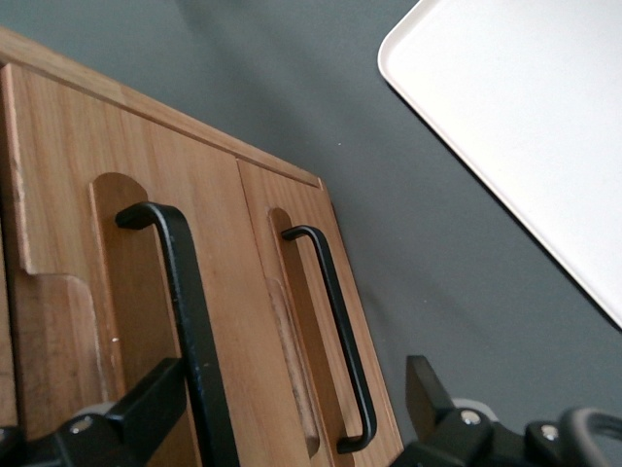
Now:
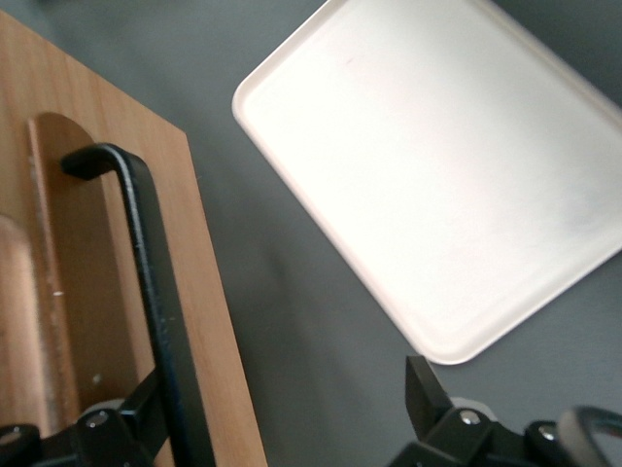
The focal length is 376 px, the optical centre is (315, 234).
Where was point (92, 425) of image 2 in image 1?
on the gripper
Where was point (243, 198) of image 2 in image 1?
[390, 163]
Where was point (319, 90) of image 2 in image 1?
[479, 35]
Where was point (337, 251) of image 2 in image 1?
[506, 217]
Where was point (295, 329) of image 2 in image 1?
[456, 303]
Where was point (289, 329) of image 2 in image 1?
[448, 303]
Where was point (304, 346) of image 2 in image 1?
[467, 322]
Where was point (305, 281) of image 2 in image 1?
[467, 251]
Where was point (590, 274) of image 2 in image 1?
out of view
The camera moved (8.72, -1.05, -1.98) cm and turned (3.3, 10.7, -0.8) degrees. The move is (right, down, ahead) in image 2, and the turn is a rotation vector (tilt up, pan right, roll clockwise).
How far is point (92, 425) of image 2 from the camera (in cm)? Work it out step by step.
In image 1: it moves with the camera, so can't triangulate
Estimated depth ≈ 9.6 cm
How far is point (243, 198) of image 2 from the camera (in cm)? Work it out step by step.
In image 1: (390, 163)
Lens distortion: small
Without the rotation = (390, 163) rotated by (-3.3, -10.7, 0.8) degrees = (319, 187)
Parallax in x = 319 − 243 = 76 px
Pixels from centre = 319 − 315 = 4 px
Depth = (focal length × move right − pixels from centre × move ahead) / parallax = (376 × 8.72 − 4 × (-1.98)) / 76 = (3278.72 − (-7.92)) / 76 = 3286.64 / 76 = 43.2 cm
